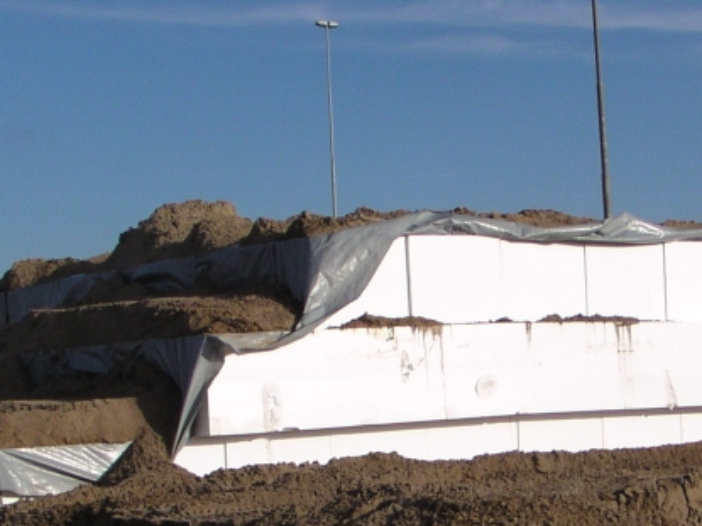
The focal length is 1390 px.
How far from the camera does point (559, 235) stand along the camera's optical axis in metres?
20.1

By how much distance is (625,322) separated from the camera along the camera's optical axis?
19.7 metres

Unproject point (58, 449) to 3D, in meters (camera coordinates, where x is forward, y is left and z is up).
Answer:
(16.59, 3.45, -2.21)

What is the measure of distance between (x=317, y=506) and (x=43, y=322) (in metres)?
10.3

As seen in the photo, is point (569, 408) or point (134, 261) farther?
point (134, 261)

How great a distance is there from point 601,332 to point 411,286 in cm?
280

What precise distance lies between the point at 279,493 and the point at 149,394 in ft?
11.2

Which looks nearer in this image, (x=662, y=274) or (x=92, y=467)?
(x=92, y=467)

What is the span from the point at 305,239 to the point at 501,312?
3000mm

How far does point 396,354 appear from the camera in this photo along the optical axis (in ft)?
58.4

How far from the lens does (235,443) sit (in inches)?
665

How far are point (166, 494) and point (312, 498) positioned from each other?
2.15 metres

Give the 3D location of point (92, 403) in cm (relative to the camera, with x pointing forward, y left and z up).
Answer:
(1710, 314, -172)

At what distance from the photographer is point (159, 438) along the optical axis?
55.2ft

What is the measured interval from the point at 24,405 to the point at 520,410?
644cm

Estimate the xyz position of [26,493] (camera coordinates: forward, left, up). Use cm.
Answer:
(1643, 380, -271)

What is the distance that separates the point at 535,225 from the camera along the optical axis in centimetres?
2072

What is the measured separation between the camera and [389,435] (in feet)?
58.0

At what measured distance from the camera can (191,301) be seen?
1881 centimetres

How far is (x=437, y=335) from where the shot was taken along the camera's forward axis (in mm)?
18090

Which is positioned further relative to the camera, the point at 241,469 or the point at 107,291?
the point at 107,291
